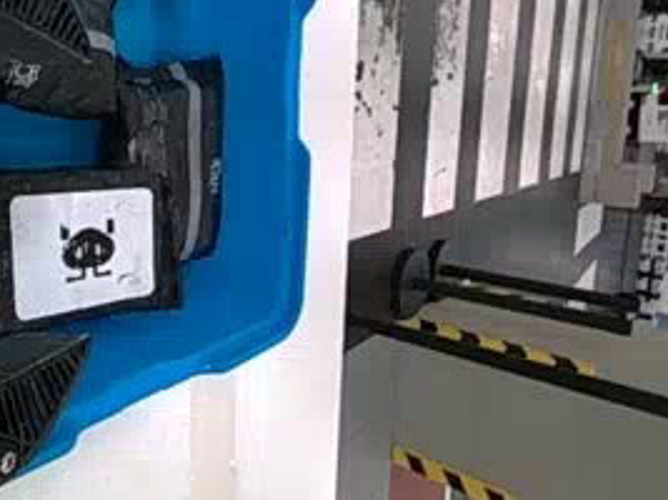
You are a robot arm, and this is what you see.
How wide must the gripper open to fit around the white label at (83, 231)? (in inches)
roughly 2.5 in
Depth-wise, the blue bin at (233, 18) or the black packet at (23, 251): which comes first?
The closer one is the black packet.
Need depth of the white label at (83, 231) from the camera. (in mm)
Close to 250 mm.
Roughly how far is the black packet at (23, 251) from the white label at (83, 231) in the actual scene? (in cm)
About 2.7 cm.
